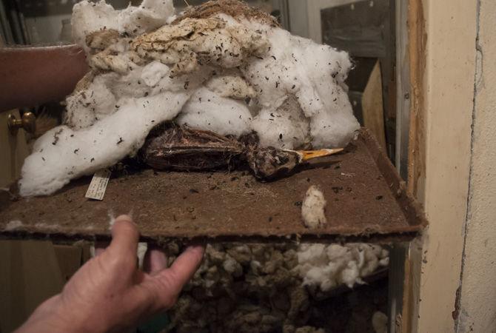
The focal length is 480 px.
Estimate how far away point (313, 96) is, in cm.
57.2
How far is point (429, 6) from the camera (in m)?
0.48
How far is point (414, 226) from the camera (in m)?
0.44
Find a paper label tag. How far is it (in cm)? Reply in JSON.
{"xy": [98, 185], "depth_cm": 55.0}
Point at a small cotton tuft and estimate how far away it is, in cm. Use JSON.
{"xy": [314, 209], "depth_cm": 45.8}
